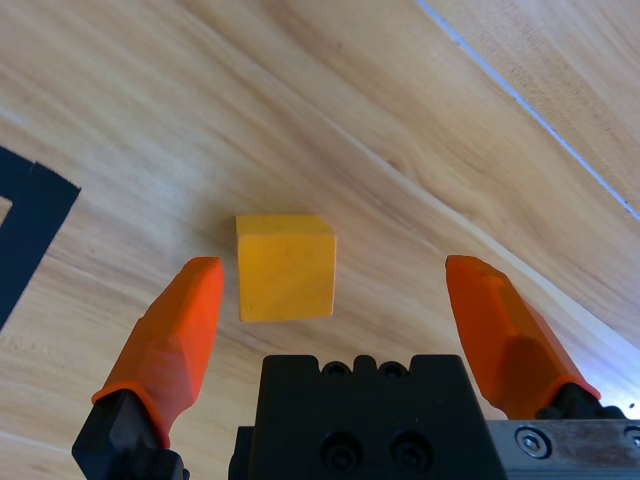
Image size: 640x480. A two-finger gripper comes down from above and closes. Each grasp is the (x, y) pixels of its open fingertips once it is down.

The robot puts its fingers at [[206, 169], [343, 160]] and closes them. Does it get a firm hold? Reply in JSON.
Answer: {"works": false, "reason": "misses"}

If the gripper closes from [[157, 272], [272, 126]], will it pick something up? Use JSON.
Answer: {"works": false, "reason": "slips"}

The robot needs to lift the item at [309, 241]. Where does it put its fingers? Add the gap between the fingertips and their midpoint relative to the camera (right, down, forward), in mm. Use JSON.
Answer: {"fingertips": [[211, 258], [339, 252]], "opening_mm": 62, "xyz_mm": [-20, 3, 189]}

